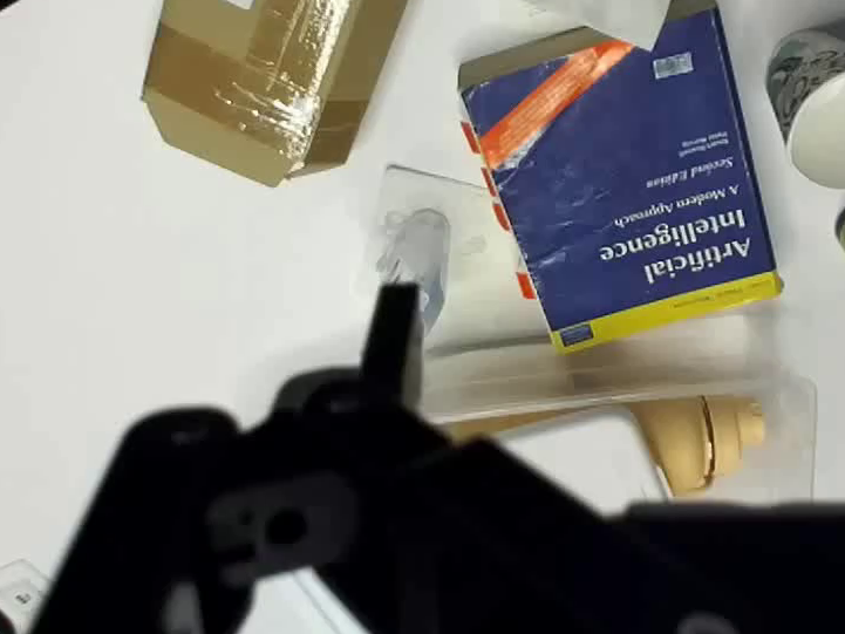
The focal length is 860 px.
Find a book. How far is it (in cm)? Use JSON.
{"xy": [607, 129], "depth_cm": 61.0}
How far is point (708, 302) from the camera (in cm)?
68.3
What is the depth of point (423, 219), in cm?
69.6
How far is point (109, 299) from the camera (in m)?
0.744
